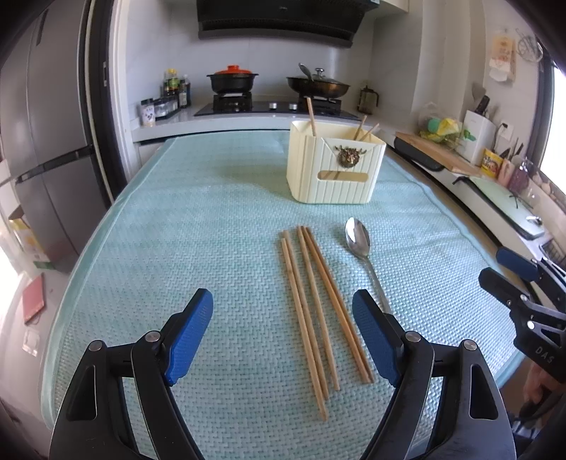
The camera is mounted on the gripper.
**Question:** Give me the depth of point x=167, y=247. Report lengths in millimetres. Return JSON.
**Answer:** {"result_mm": 280}

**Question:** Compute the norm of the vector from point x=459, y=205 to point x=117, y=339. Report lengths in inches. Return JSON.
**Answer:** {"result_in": 30}

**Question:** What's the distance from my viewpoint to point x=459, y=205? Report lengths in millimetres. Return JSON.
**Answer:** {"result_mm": 460}

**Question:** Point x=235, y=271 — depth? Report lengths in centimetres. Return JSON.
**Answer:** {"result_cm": 26}

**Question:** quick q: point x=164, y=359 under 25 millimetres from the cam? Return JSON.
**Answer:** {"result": false}

